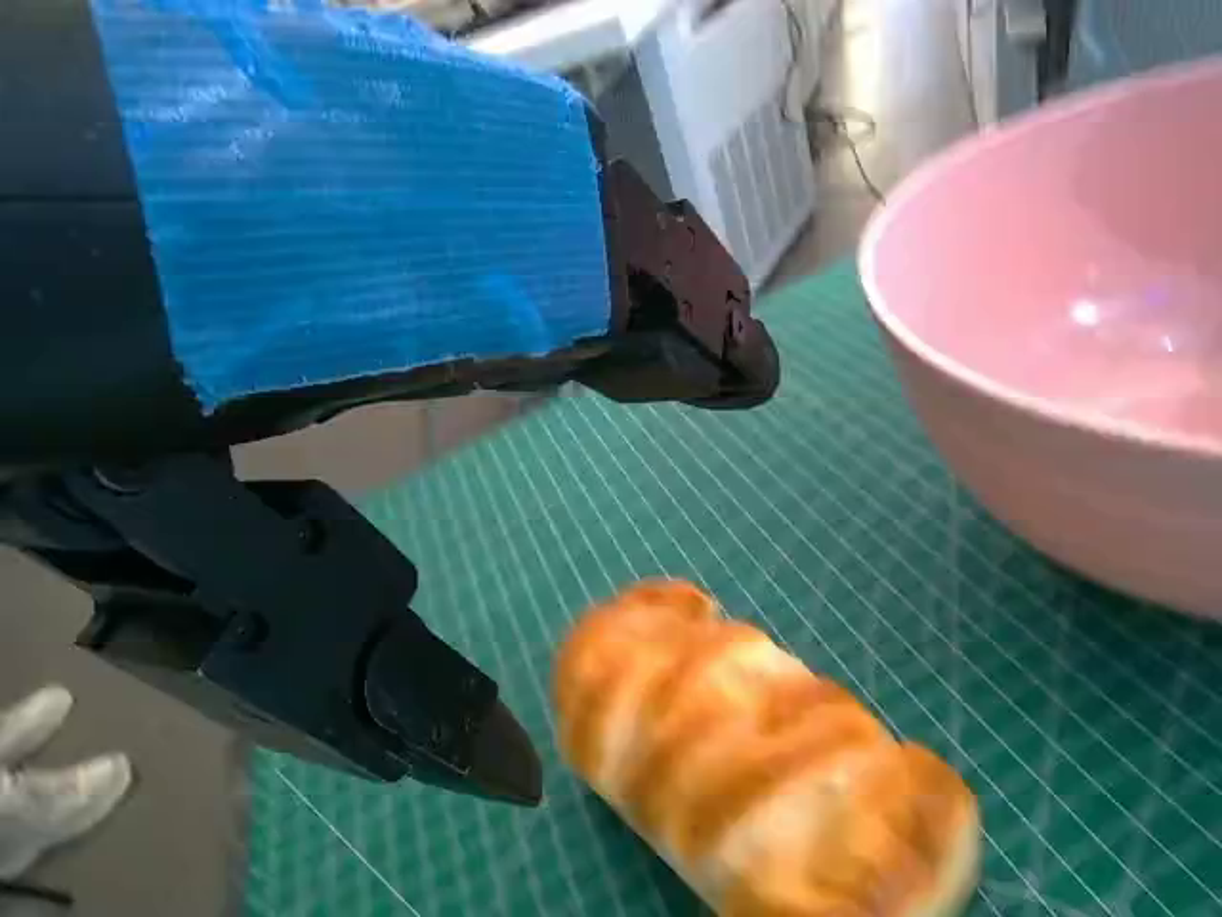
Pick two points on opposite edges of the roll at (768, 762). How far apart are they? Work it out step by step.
True size ~ 5.8 cm
Endpoints: (684, 882), (829, 678)
Apparent size = sqrt((829 - 684)**2 + (882 - 678)**2) = 250 px
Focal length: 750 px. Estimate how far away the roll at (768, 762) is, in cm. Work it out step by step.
Depth = focal length * true size / apparent size = 750 * 5.8 / 250 = 17.4 cm
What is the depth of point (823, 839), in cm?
15.2
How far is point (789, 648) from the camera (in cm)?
23.1
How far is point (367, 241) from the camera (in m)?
0.061
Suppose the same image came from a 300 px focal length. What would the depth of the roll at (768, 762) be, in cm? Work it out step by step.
Depth = focal length * true size / apparent size = 300 * 5.8 / 250 = 7.0 cm
